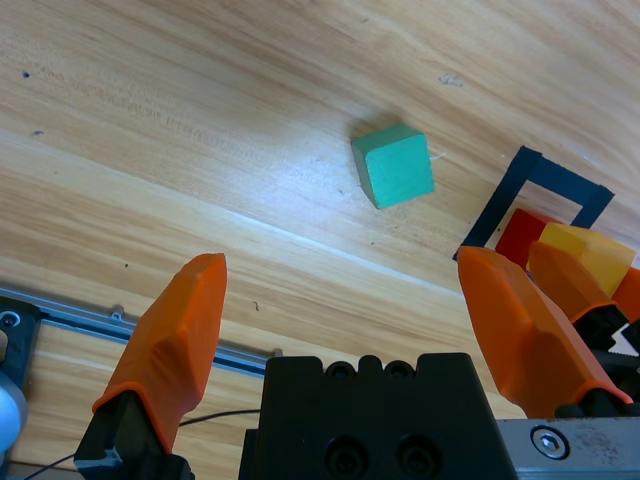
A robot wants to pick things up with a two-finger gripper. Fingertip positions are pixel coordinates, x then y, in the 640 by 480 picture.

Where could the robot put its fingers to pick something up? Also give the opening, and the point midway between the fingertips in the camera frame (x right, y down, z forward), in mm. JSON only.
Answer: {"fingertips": [[344, 175], [429, 147]], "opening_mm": 63, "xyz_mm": [47, -57, 276]}

